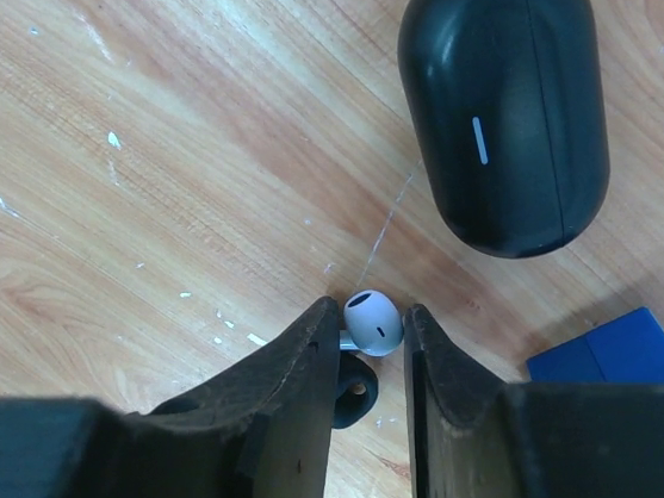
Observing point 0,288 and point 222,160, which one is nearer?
point 222,160

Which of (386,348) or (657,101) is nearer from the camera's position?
(657,101)

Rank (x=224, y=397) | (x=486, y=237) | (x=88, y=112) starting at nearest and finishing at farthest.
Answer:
1. (x=224, y=397)
2. (x=486, y=237)
3. (x=88, y=112)

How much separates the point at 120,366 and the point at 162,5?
0.366ft

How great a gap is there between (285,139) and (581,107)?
70mm

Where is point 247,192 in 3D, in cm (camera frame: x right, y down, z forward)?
(-2.2, -1.5, 13.8)

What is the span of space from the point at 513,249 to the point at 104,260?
114 millimetres

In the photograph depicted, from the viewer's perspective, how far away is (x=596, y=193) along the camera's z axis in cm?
10.5

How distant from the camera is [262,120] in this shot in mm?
129

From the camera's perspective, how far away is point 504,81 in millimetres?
95

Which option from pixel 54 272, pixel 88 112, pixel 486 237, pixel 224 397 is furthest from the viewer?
pixel 54 272

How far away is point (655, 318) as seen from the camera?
0.437 ft

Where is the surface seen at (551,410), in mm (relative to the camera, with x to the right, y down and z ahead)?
(14, 10, 32)

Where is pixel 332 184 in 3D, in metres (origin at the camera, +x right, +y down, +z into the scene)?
(0.000, -0.017, 0.134)

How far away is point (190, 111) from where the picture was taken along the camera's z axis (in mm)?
130

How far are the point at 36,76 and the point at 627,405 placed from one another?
145 millimetres

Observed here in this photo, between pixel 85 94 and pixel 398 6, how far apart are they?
3.11 inches

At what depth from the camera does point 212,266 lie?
15.1 cm

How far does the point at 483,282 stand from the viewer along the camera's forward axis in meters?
0.142

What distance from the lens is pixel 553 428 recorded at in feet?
0.101

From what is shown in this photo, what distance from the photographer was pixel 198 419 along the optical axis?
0.069 meters

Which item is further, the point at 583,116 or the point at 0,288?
the point at 0,288

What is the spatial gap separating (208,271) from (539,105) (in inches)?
3.94
